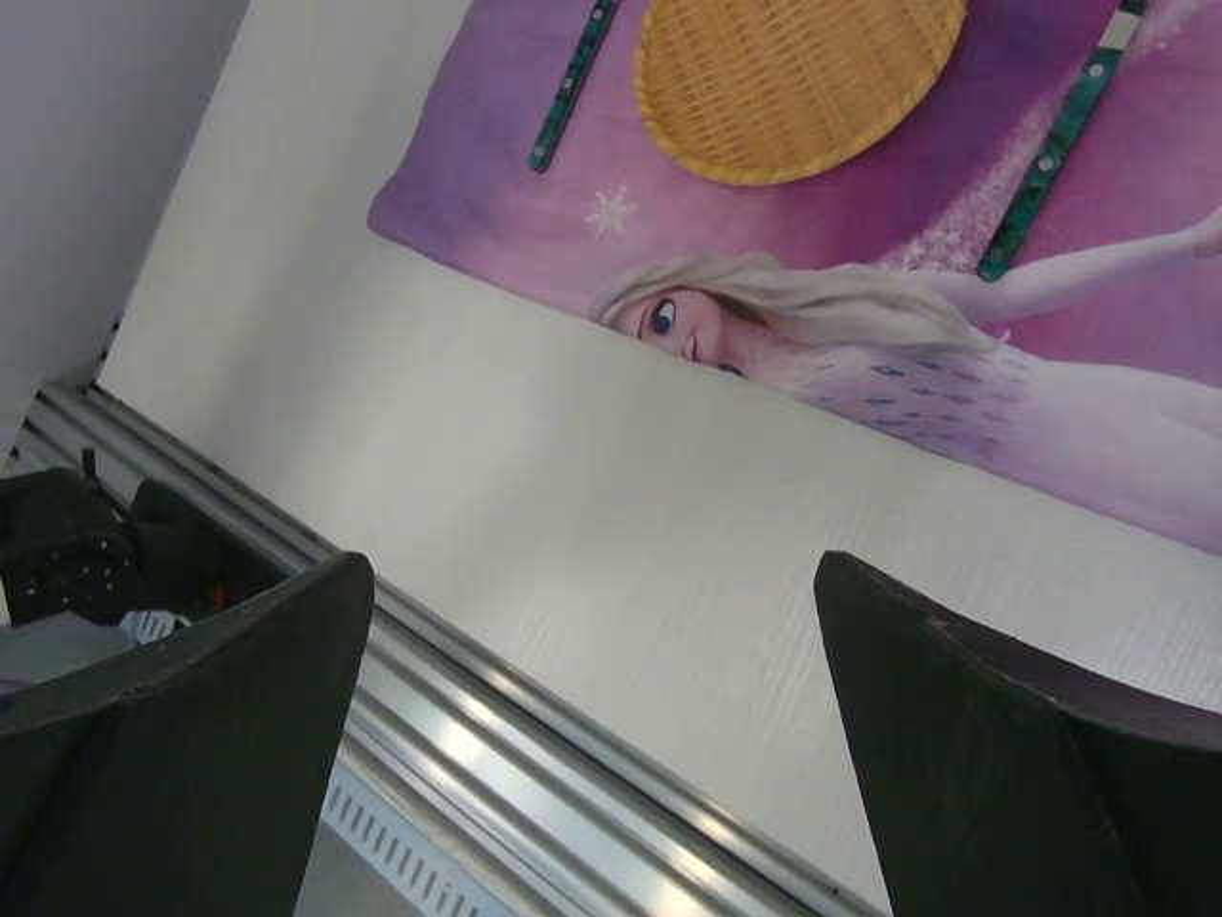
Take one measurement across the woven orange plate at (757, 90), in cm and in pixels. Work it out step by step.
Actual span ≈ 16.1 cm
Edge pixels: (636, 92), (927, 92)
Span in pixels = 927 − 636 = 291 px
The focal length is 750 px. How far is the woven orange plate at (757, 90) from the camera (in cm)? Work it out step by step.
Distance = focal length × actual span / span in pixels = 750 × 16.1 / 291 = 41.5 cm
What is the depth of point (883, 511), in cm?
36.4
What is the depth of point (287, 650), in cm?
10.9
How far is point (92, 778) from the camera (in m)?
0.068
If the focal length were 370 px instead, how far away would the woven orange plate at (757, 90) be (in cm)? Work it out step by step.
Distance = focal length × actual span / span in pixels = 370 × 16.1 / 291 = 20.5 cm
